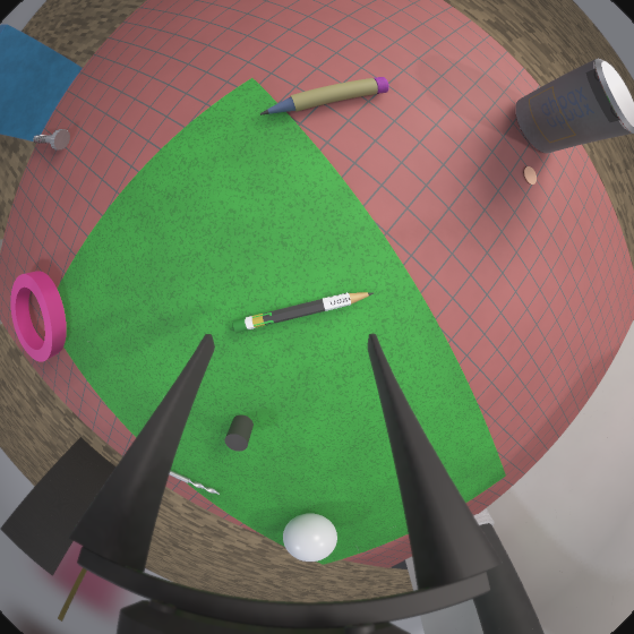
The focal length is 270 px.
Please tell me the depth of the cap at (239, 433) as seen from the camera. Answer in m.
0.212 m.
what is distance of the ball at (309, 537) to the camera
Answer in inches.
9.1 in.
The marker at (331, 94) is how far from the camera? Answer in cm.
15.5 cm.
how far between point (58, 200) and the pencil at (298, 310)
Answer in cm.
29.5 cm.
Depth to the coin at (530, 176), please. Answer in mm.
181 mm.
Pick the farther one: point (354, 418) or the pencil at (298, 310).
Point (354, 418).
